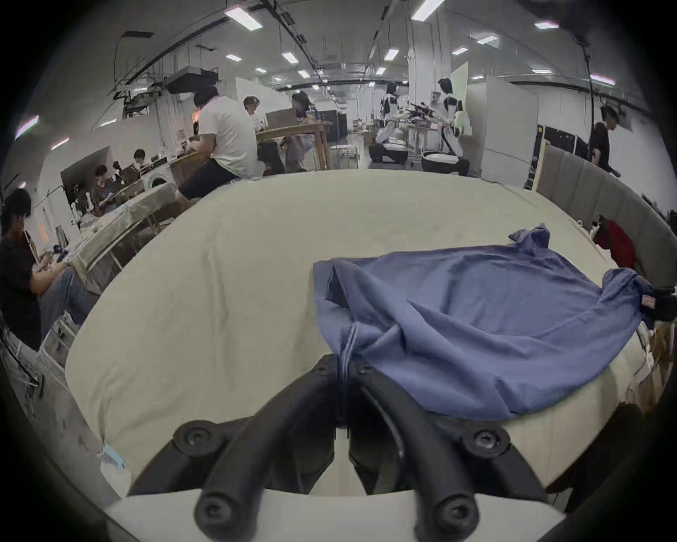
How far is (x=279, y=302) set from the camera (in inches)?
11.58

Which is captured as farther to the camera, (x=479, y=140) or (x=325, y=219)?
(x=479, y=140)

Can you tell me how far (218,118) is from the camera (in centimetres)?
92.9

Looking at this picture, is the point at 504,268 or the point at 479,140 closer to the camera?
the point at 504,268

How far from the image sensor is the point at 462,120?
230.6 centimetres

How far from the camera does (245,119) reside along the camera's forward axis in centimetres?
109.1

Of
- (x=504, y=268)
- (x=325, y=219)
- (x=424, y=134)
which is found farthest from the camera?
(x=424, y=134)

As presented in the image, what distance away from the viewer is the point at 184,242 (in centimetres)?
48.4

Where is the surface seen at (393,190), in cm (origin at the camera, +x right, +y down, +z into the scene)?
(19.5, -28.8, 66.0)

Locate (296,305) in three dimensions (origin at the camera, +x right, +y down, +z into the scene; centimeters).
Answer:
(-6.2, 4.9, 28.8)

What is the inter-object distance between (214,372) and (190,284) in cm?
22.3

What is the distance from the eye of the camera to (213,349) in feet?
0.751

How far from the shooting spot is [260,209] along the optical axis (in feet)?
1.981

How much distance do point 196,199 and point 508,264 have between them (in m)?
1.710

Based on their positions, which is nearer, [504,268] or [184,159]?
[504,268]

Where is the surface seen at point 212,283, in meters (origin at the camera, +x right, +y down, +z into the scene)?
(-0.240, 0.023, 0.334)

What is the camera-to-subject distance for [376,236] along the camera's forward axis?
42.2 centimetres

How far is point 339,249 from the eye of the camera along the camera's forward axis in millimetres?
394

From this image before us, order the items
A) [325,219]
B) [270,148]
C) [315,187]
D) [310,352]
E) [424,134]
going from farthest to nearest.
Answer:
[424,134]
[270,148]
[315,187]
[325,219]
[310,352]

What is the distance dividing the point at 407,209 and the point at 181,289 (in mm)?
590

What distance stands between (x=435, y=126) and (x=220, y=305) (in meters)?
3.807

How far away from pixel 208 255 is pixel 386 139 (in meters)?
3.817

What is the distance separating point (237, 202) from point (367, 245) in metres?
0.583
